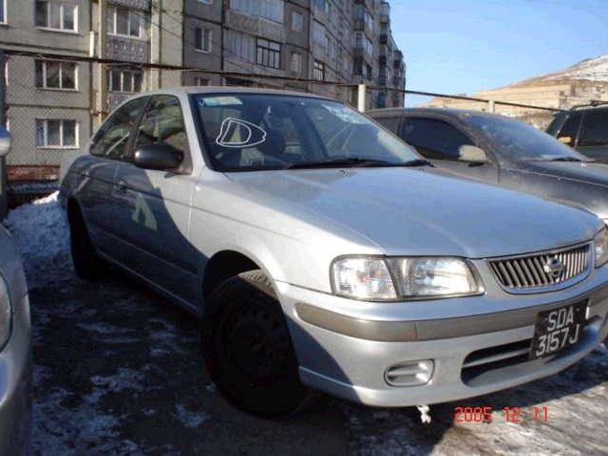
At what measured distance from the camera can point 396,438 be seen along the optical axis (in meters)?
2.58

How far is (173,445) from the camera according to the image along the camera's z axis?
252 centimetres

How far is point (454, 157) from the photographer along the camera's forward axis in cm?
552

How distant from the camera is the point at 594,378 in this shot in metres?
3.29

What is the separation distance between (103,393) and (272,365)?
957mm

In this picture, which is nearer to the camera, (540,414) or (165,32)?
(540,414)

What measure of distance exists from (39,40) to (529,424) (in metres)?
31.1

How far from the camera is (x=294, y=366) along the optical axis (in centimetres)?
250

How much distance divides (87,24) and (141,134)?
29.4m

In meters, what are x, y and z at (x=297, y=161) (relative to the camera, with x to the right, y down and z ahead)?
(-0.03, -0.38, 3.38)

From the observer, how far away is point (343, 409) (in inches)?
113

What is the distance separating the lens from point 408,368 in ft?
7.37

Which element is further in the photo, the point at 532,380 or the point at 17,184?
the point at 17,184

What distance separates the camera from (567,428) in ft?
8.90

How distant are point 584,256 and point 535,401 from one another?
782 millimetres

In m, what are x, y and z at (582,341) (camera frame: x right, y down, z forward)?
(1.25, 0.51, 2.69)

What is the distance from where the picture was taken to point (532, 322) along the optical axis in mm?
2369

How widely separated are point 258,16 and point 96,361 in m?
37.6

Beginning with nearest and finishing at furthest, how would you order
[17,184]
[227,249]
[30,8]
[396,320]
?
[396,320], [227,249], [17,184], [30,8]

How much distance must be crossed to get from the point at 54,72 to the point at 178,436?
29.5 meters

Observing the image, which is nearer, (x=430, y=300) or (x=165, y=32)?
(x=430, y=300)

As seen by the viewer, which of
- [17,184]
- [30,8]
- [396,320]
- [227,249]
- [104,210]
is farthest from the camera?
[30,8]

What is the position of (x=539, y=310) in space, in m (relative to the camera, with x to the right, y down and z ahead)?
(0.93, 0.32, 2.38)
